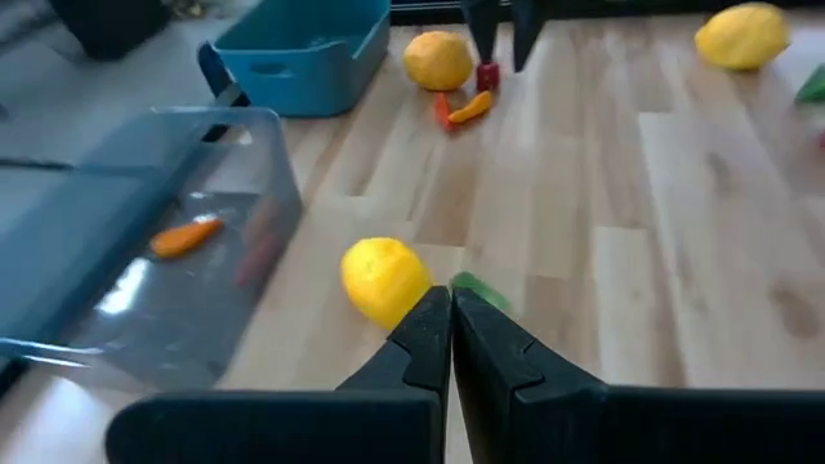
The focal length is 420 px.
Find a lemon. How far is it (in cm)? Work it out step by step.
Position in the image: (383, 276)
Endpoints: (355, 306), (408, 247)
Size in pixels = √((408 − 355)² + (306 − 247)²) = 79 px
Physical size ≈ 4.6 cm
Distance from the camera = focal length × physical size ÷ size in pixels = 420 × 4.6 ÷ 79 = 24.5 cm
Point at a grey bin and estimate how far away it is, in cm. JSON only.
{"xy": [219, 117], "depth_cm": 32.4}
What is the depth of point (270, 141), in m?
0.328
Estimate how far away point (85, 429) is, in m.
0.246
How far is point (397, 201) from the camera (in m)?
0.341
